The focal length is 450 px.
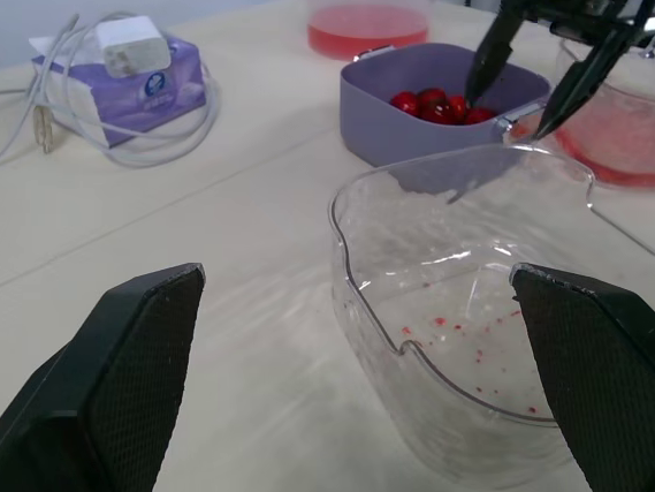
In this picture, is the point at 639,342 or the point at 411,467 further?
the point at 411,467

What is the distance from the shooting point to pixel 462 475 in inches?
7.74

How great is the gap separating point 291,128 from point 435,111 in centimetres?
13.5

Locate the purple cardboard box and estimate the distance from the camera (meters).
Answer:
(161, 93), 0.423 meters

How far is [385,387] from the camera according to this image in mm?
225

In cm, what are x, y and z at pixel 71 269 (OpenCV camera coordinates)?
(-16.8, 1.5, 29.3)

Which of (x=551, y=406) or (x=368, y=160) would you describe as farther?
(x=368, y=160)

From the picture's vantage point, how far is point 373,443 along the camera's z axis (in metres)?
0.207

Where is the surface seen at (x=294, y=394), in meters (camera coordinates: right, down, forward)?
(-0.017, 0.075, 0.227)

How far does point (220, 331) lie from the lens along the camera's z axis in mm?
257

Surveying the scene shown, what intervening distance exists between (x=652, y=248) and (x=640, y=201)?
0.061m

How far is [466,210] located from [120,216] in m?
0.252

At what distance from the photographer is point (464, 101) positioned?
39.3 cm

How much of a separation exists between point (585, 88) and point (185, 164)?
303 millimetres

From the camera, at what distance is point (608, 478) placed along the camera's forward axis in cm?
6.9

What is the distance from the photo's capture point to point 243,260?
0.300 metres

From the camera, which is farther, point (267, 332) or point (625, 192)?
point (625, 192)

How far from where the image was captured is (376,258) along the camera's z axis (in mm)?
295
